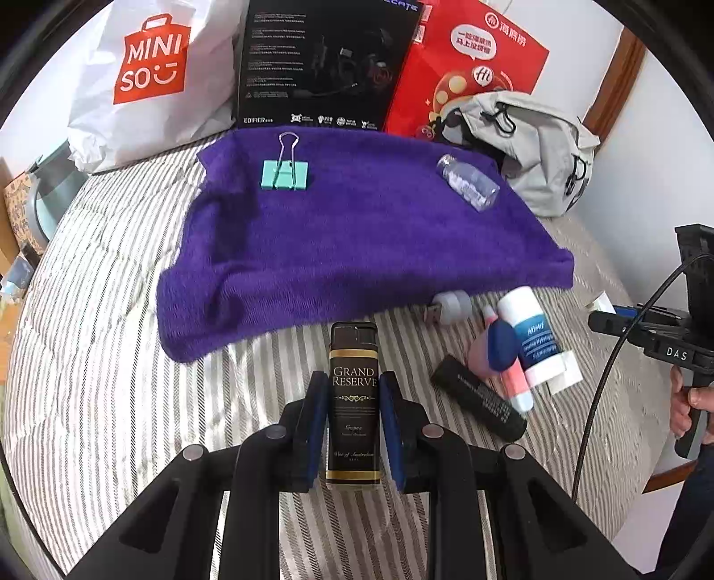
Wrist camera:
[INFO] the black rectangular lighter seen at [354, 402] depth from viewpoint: 11cm
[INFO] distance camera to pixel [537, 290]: 24cm
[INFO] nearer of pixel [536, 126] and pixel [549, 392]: pixel [549, 392]
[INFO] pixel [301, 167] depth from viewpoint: 23cm
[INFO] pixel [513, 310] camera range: 19cm
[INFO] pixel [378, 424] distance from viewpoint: 11cm
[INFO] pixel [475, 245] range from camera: 25cm
